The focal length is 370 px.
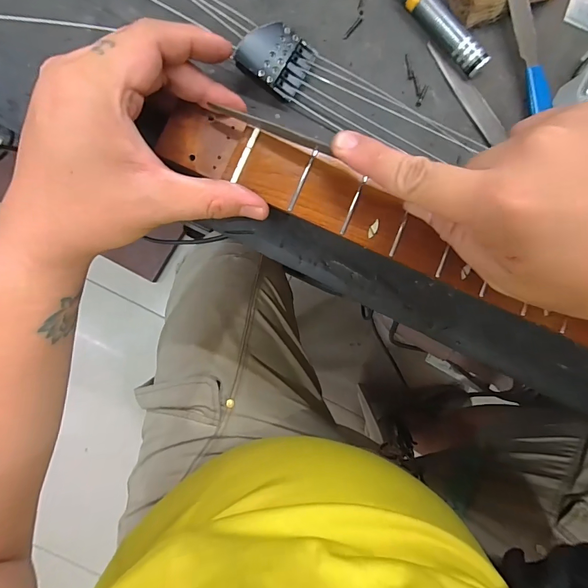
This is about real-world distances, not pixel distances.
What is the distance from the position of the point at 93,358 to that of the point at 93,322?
96 millimetres

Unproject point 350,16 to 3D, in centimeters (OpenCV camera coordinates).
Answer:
(4.1, -20.3, 24.3)

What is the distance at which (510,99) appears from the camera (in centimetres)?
24.8

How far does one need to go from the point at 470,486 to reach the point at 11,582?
1.489 feet

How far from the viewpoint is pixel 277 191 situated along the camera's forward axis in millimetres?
217

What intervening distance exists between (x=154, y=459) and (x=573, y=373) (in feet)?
1.356

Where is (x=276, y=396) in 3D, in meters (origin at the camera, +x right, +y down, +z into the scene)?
(-0.019, 0.118, 0.459)

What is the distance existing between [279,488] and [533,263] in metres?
0.266

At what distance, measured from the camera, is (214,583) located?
0.217m

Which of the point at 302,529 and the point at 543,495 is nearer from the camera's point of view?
the point at 302,529

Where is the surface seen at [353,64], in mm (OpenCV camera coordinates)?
(43, -166, 244)

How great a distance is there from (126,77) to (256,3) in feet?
0.449

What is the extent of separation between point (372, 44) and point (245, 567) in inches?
13.54

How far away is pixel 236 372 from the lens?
43.9cm

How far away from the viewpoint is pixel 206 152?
0.222 m

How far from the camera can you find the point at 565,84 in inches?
9.70

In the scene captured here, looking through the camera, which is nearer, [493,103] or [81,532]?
[493,103]

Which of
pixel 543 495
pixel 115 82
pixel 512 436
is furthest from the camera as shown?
pixel 512 436

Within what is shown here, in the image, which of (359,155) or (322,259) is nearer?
(359,155)

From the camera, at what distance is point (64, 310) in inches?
9.07

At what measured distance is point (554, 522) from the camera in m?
0.447

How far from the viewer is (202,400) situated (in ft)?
1.386

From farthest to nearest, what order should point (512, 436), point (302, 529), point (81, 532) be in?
point (81, 532), point (512, 436), point (302, 529)
